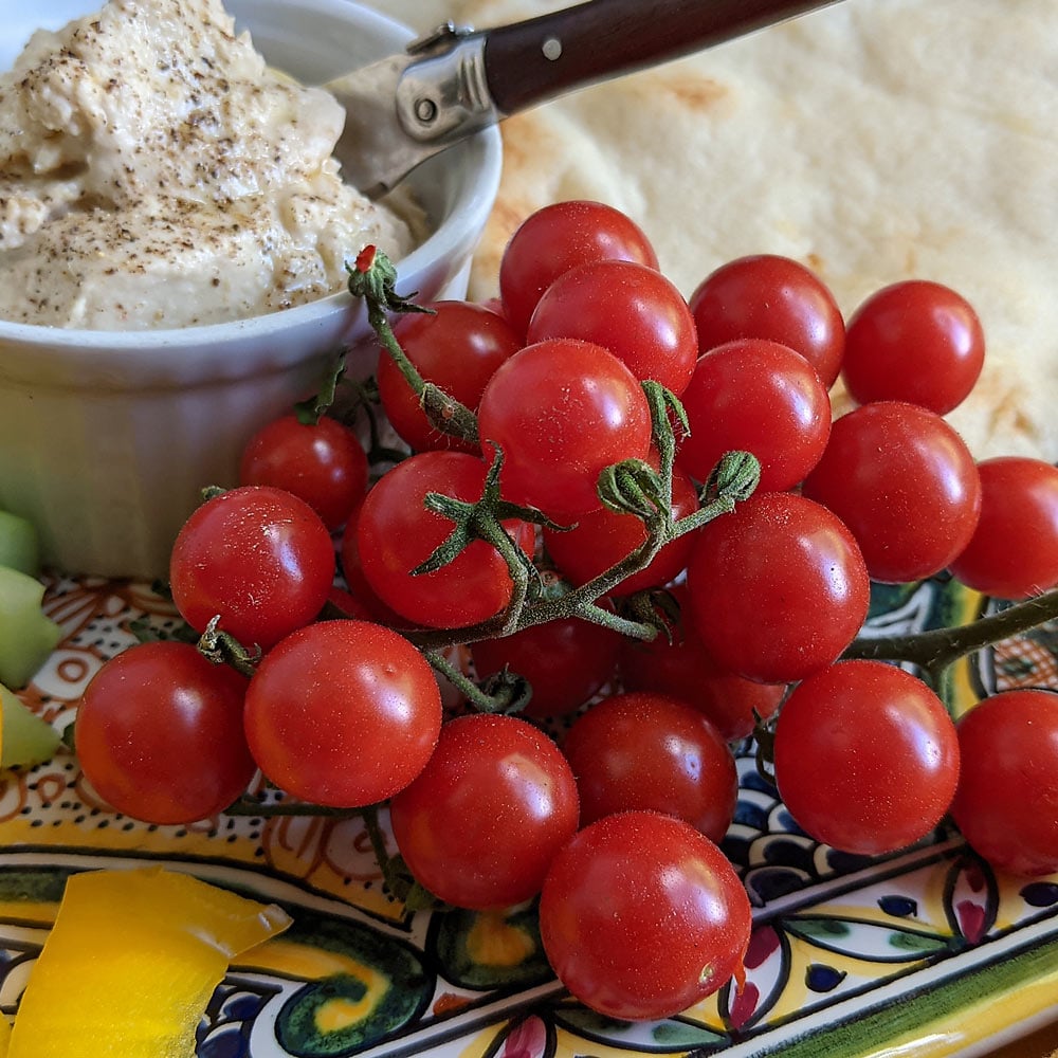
The ripe red tomato @ (643, 917) has a width of 1 inch.
Relative to the camera, the ripe red tomato @ (643, 917) sits at a depth of 8 inches.
